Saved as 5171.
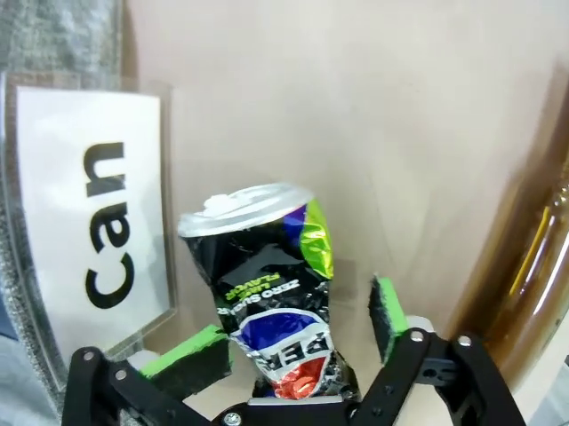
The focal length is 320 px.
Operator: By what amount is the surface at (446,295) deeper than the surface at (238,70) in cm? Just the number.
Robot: 2.6
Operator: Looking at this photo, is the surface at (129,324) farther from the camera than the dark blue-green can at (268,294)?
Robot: Yes.
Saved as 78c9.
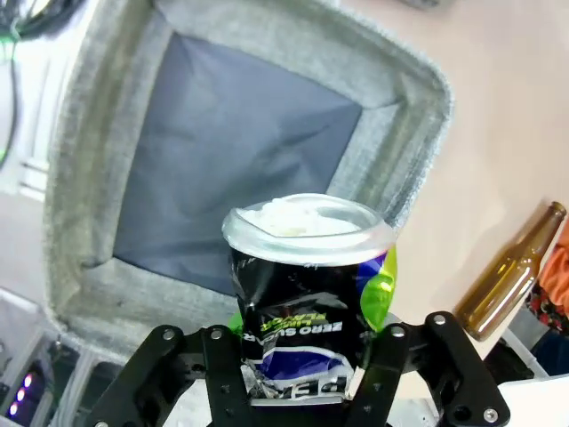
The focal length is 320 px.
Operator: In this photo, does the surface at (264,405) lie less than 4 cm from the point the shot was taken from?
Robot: No.
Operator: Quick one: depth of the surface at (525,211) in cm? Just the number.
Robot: 31.6
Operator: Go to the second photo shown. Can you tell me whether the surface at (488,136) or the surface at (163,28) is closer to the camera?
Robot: surface at (163,28)
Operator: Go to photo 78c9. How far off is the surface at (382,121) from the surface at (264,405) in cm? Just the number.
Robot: 23.0
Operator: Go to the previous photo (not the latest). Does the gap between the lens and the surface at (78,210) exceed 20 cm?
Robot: No.
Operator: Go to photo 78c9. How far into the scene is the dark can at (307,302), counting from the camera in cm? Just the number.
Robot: 10.0
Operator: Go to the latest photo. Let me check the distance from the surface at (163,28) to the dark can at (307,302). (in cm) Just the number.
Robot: 22.4
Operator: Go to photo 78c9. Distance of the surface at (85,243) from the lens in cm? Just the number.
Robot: 25.2
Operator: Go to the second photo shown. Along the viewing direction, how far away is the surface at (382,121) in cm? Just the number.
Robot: 24.7
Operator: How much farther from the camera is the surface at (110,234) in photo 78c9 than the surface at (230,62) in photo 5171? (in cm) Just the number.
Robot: 12.3
